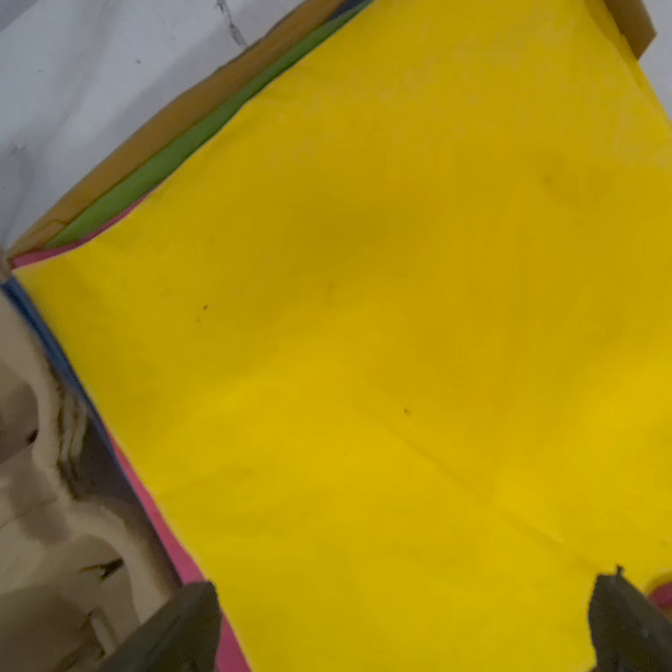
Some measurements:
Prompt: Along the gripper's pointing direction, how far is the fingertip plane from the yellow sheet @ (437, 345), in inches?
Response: 2.6

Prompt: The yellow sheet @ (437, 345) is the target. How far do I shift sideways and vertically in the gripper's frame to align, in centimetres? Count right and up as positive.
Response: (1.0, 2.5)

